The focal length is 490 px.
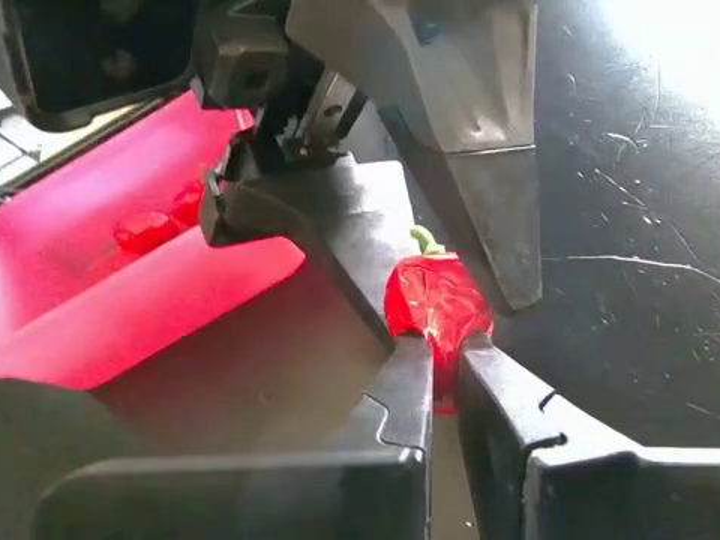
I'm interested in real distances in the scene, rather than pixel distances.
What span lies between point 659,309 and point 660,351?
1.8 centimetres

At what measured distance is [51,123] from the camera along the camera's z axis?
0.120 meters

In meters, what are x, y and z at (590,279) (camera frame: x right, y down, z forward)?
(0.101, 0.004, 0.206)

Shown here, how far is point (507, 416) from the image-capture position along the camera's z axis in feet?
0.216

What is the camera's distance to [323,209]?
153mm

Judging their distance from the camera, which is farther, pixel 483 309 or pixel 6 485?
pixel 6 485

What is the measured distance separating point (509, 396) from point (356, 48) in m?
0.077

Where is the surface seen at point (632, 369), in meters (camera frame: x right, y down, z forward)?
(0.106, 0.039, 0.180)

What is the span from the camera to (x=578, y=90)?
0.874 ft

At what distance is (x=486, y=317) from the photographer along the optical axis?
0.111m

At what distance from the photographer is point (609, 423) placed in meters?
0.173

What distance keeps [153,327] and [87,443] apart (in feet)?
0.241

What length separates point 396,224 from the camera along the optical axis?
0.519 feet

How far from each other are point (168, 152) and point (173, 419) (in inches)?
6.61

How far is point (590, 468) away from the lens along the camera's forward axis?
0.045 metres

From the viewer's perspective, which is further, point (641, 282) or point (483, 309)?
point (641, 282)

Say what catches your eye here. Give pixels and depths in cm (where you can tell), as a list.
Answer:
- red pepper (435,309): 11.2 cm
- pink basket (98,285)

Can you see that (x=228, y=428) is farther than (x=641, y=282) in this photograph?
Yes
